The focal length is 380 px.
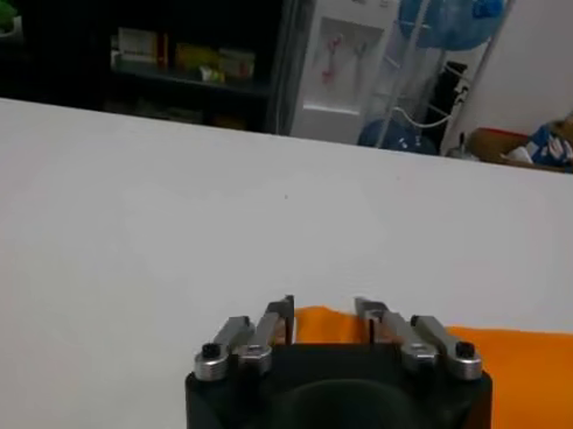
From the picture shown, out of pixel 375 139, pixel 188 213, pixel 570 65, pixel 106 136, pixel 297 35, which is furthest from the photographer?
pixel 570 65

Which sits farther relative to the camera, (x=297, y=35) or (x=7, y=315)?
(x=297, y=35)

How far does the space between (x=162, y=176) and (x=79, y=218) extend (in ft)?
0.25

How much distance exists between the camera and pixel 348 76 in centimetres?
144.5

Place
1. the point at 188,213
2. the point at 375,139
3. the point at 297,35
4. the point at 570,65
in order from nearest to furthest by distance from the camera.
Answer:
the point at 188,213
the point at 297,35
the point at 375,139
the point at 570,65

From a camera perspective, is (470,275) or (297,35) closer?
(470,275)

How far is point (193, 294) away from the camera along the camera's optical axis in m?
0.23

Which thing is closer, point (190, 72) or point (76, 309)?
point (76, 309)

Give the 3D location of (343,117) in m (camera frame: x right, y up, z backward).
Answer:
(0.229, 0.387, -1.521)

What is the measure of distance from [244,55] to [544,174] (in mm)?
1339

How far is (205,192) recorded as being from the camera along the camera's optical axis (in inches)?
12.27

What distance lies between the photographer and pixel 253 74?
64.03 inches

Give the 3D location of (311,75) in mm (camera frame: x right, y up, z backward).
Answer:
(91, 512, -1410)

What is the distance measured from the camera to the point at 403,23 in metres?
1.49

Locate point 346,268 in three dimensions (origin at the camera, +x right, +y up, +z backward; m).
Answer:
(0.042, -0.038, -0.269)

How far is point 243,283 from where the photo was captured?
9.49 inches

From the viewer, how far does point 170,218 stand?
0.914 ft

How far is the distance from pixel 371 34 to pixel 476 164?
1.06 meters

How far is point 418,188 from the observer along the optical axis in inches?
15.17

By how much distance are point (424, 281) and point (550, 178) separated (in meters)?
0.33

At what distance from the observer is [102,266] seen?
0.764 ft

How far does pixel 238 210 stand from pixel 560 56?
2304 mm

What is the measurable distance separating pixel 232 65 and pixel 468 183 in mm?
1351
